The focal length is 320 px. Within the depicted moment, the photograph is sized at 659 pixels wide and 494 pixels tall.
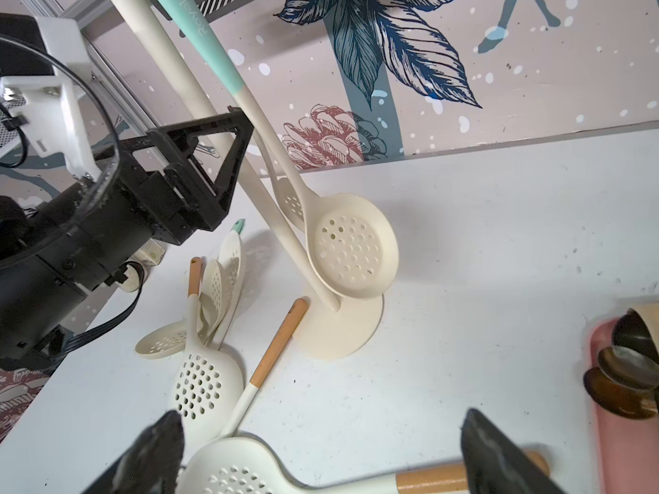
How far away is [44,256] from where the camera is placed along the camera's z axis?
0.18 metres

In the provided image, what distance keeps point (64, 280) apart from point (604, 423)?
417mm

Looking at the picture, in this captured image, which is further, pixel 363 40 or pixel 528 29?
pixel 363 40

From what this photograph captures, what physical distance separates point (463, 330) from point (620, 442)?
0.474 feet

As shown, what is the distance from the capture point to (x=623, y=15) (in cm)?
41.5

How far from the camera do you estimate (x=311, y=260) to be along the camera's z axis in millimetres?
316

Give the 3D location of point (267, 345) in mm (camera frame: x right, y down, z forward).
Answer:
(-90, 134, 462)

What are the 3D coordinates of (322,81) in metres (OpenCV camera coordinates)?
(-0.014, -0.296, 0.607)

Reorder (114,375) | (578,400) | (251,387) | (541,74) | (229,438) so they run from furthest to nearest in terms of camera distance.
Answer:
(114,375)
(541,74)
(251,387)
(229,438)
(578,400)

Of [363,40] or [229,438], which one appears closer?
[229,438]

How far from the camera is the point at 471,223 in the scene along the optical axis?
1.499ft

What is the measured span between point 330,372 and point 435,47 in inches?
19.08

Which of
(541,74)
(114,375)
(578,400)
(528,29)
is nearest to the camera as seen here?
(578,400)

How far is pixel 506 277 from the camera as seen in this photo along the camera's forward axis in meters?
0.39

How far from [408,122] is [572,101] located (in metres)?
0.25

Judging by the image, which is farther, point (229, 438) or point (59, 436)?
point (59, 436)

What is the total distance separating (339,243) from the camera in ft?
1.12

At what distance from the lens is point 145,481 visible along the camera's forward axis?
7.8 centimetres

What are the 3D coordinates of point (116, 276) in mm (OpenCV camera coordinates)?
(-150, 19, 219)

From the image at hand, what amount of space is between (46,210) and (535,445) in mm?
415

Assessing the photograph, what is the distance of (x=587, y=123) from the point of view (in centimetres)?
50.2

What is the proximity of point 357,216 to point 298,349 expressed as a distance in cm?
19.9

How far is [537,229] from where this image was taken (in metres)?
0.41
